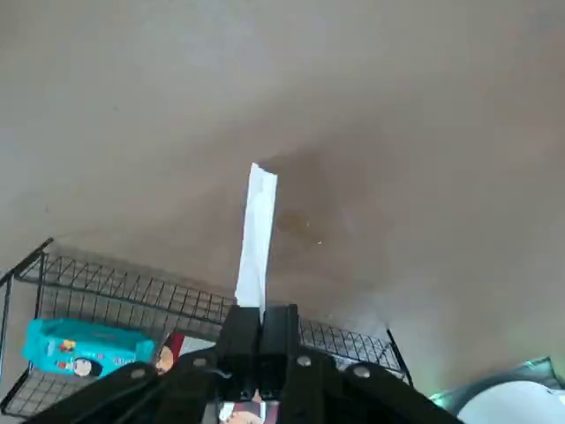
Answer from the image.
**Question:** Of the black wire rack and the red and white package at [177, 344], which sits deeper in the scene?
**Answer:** The red and white package, by depth.

